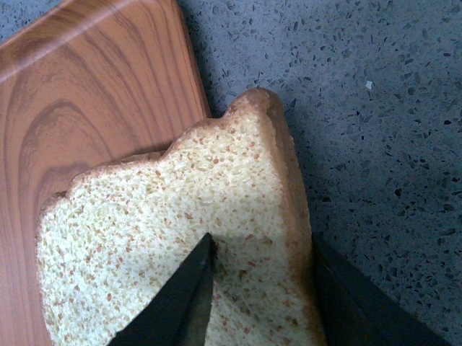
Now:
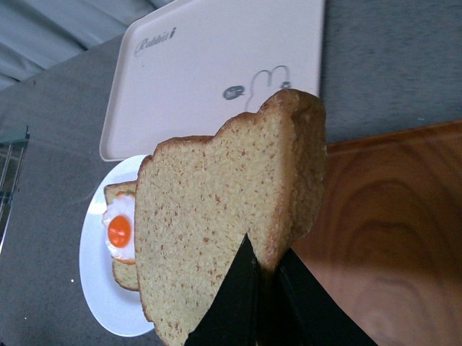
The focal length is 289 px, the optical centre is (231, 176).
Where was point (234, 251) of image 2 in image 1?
moved
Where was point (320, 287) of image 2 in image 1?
on the gripper
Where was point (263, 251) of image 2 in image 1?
moved
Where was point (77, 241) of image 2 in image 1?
out of view
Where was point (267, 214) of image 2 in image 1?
moved
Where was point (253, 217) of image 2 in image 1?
moved
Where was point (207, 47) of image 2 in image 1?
out of view
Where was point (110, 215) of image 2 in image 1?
out of view
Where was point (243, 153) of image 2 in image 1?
moved
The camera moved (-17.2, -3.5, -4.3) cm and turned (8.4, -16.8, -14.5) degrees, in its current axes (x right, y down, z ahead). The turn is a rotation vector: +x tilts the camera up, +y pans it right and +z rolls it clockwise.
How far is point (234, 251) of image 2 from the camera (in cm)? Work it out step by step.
Same point in image 1: it moved, so can't triangulate
Depth by eye ≈ 9.9 cm
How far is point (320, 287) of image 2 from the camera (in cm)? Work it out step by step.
Same point in image 1: it moves with the camera, so can't triangulate
Depth by eye ≈ 7.2 cm
